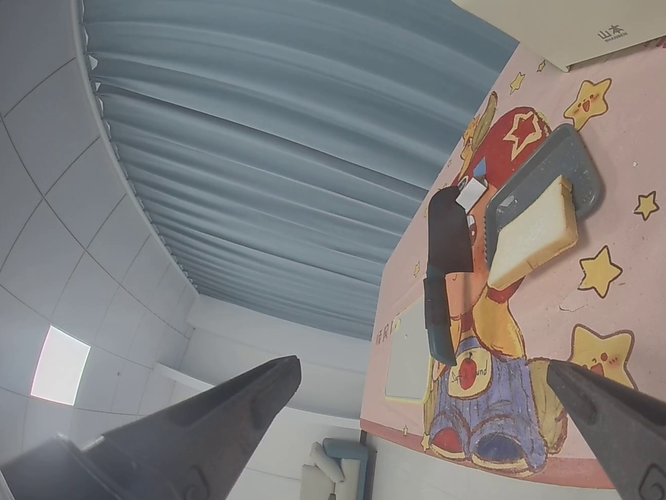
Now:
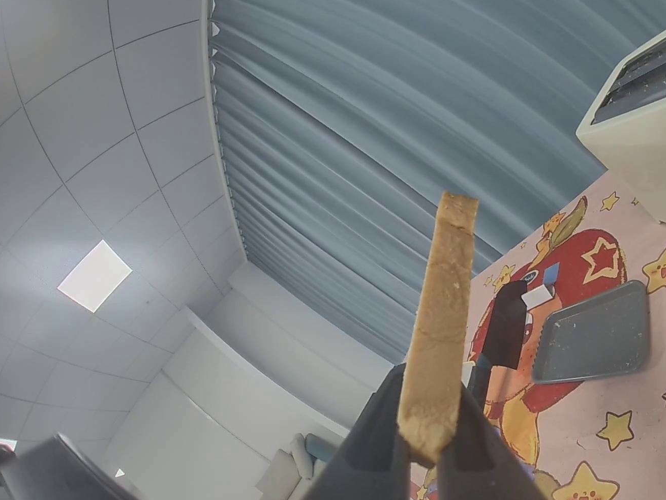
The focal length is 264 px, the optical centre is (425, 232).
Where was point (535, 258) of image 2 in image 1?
[462, 167]
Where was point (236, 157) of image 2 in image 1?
[151, 189]
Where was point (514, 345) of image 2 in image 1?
[463, 251]
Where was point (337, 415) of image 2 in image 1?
[344, 411]
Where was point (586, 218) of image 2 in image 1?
[499, 108]
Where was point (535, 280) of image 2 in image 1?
[467, 184]
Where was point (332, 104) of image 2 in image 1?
[227, 95]
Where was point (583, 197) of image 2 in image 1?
[492, 92]
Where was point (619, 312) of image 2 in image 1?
[553, 160]
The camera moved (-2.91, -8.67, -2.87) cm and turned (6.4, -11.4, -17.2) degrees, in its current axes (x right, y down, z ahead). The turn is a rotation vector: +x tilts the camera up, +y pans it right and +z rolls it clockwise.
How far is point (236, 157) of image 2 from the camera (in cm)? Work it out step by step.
In image 1: (151, 189)
Lens distortion: too large to triangulate
Depth by eye ≈ 191.4 cm
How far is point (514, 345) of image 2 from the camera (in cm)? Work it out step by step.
In image 1: (463, 251)
Lens distortion: too large to triangulate
Depth by eye ≈ 37.6 cm
